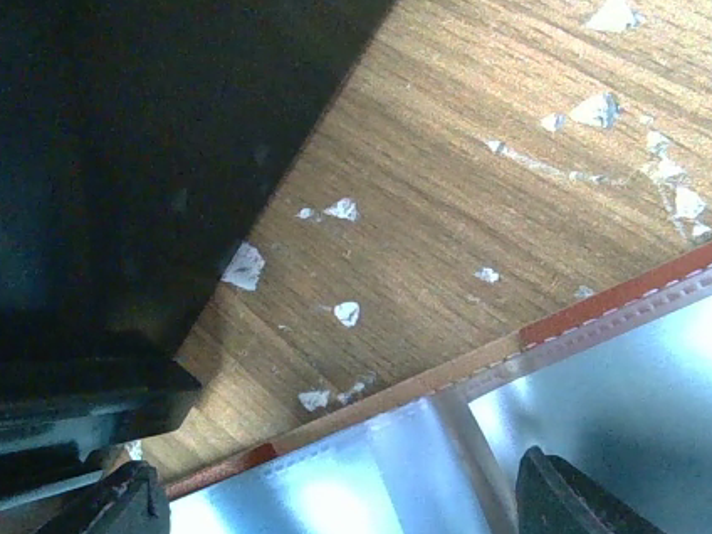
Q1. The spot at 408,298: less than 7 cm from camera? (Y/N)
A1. N.

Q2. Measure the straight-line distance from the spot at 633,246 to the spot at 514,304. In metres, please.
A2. 0.019 m.

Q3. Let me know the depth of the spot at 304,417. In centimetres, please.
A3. 11.4 cm.

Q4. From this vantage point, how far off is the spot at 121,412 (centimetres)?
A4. 9.8 cm.

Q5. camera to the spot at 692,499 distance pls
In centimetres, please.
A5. 9.2 cm.

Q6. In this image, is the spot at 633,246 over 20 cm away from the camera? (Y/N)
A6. N.

